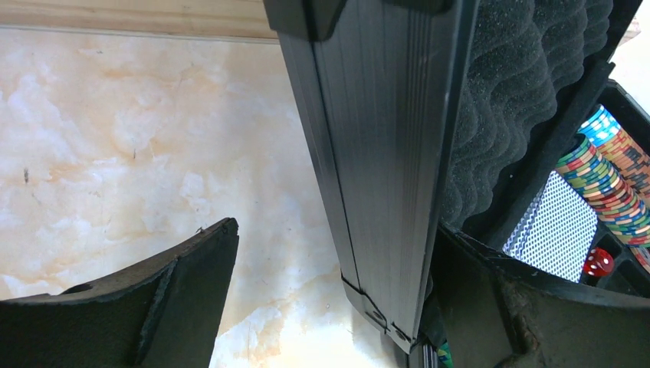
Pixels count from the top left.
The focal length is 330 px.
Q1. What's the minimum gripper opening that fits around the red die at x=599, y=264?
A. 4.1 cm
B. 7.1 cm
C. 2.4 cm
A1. C

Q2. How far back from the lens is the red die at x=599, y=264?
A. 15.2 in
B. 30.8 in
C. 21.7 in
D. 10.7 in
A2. D

